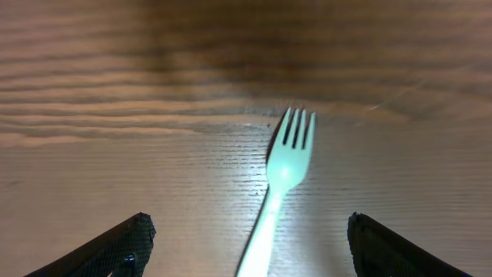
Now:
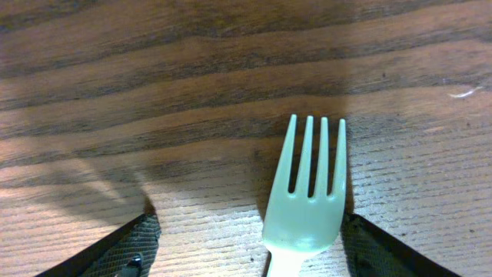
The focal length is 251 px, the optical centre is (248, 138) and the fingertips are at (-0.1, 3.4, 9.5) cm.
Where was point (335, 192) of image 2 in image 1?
[307, 148]
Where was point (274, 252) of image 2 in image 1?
[270, 184]
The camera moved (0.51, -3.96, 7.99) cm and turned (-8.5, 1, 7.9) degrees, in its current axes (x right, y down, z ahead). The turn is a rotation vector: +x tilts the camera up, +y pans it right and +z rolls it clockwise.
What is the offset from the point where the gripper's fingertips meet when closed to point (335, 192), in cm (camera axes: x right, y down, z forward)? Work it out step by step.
Same point in image 1: (307, 148)
Lens distortion: small
Corrected for the turn = (307, 148) rotated by (8.5, -1, -7.9) degrees = (301, 103)
Shift in y = 103 - 192 = -89 px
Pixels from centre = 103 - 138 = -35 px
Depth = (focal length × move down - pixels from centre × move ahead) / shift = (251 × (-3.96) - (-35) × 7.99) / (-89) = (-993.96 - (-279.65)) / (-89) = -714.31 / (-89) = 8.0 cm
Right of the camera = (x - centre x) × depth / focal length = (335 - 248) × 8.0 / 251 = 2.8 cm
Down from the camera = (y - centre y) × depth / focal length = (192 - 138) × 8.0 / 251 = 1.7 cm
Offset = (right, down, depth) - fingertips = (2.8, 1.7, 8.0) - (-0.1, 3.4, 9.5) = (2.9, -1.7, -1.5) cm
Would the fingertips close on that exact spot? no
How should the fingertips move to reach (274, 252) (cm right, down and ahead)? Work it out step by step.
Same point in image 1: (270, 184)
Lens distortion: small
Corrected for the turn = (270, 184) rotated by (8.5, -1, -7.9) degrees = (269, 143)
Shift in y = 143 - 252 = -109 px
Pixels from centre = 143 - 138 = 5 px
Depth = (focal length × move down - pixels from centre × move ahead) / shift = (251 × (-3.96) - 5 × 7.99) / (-109) = (-993.96 - 39.95) / (-109) = -1033.91 / (-109) = 9.5 cm
Right of the camera = (x - centre x) × depth / focal length = (274 - 248) × 9.5 / 251 = 1.0 cm
Down from the camera = (y - centre y) × depth / focal length = (252 - 138) × 9.5 / 251 = 4.3 cm
Offset = (right, down, depth) - fingertips = (1.0, 4.3, 9.5) - (-0.1, 3.4, 9.5) = (1.1, 0.9, 0.0) cm
Would the fingertips close on that exact spot? yes
